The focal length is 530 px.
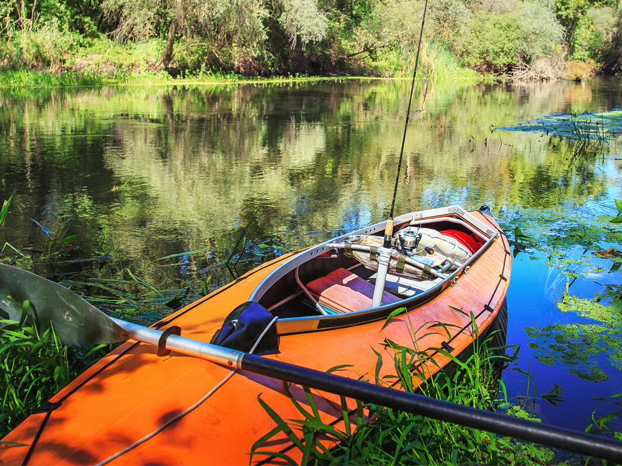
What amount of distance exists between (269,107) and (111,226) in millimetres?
11249

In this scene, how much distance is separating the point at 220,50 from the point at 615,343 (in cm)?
2357

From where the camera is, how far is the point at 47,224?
18.6 feet

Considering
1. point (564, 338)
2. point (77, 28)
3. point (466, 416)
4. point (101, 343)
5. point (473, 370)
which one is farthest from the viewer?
point (77, 28)

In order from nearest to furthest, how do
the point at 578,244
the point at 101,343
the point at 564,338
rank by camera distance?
the point at 101,343 < the point at 564,338 < the point at 578,244

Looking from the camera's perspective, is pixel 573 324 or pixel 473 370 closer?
pixel 473 370

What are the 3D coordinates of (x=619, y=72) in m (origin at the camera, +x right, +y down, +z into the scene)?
(23.91, -12.45, 40.33)

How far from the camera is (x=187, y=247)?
5.12 metres

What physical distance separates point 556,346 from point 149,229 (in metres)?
4.00

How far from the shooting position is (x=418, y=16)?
31211 mm

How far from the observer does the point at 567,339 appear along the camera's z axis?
377 cm

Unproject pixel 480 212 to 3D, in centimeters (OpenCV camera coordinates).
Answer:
(168, -21, 519)

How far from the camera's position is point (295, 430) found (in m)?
2.26

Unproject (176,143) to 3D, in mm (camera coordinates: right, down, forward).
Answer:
(-2589, -1731, 10246)

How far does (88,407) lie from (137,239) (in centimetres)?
322

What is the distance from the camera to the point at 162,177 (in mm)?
7764

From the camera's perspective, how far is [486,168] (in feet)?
29.5

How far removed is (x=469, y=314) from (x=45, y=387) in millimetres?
2499

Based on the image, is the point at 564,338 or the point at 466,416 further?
the point at 564,338

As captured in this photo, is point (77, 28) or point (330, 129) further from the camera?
point (77, 28)

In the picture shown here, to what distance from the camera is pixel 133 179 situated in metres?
7.61

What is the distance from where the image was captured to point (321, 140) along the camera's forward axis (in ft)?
36.7

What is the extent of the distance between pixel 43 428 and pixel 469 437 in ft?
6.33
